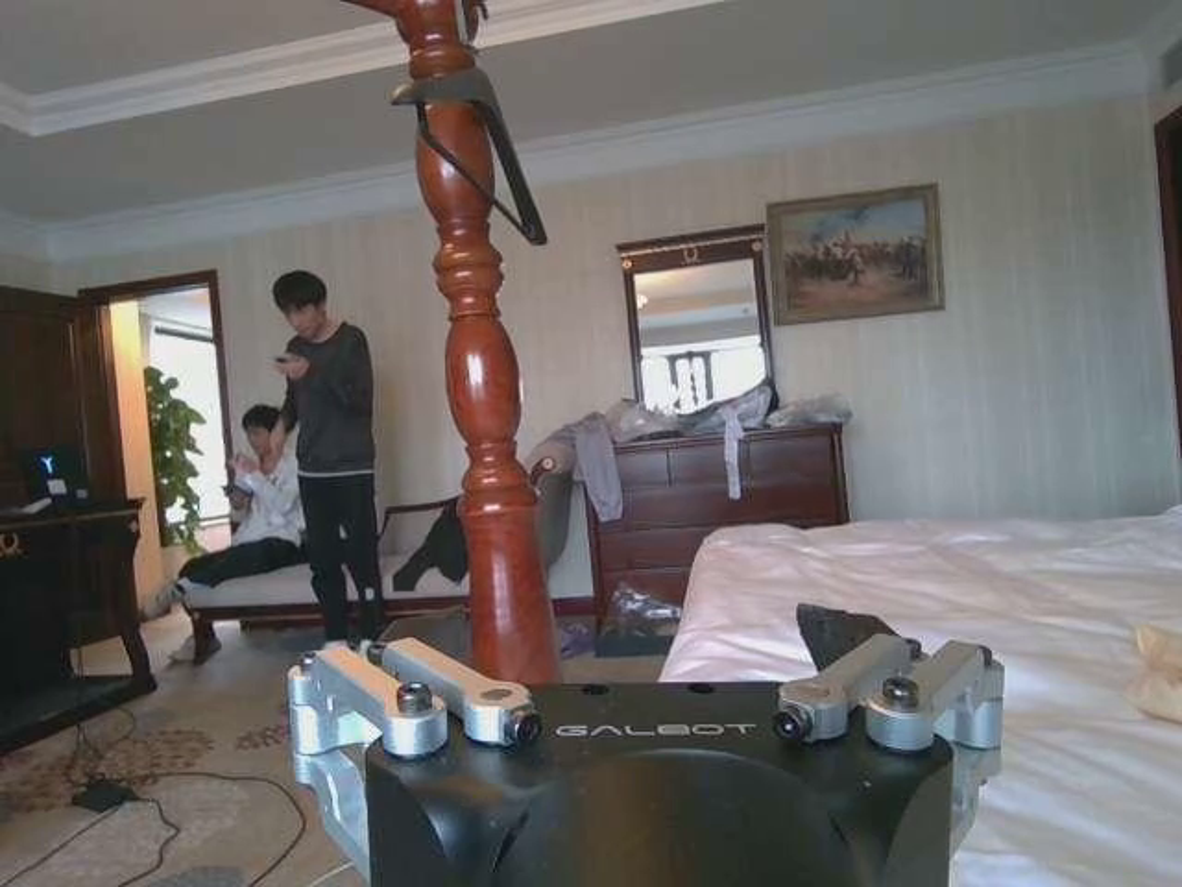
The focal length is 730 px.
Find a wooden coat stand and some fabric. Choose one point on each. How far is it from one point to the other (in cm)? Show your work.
Wooden coat stand: at (510, 601), depth ≈ 76.4 cm
Fabric: at (329, 401), depth ≈ 299.3 cm
Gap in the image plane ≈ 107.2 cm
Depth gap = 299.3 - 76.4 = 222.9 cm
Total distance = sqrt(gap in the image plane^2 + depth gap^2) = sqrt(107.2^2 + 222.9^2) = 247.3 cm
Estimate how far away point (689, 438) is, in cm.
328.1
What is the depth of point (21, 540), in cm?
264.9
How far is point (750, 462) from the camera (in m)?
3.241
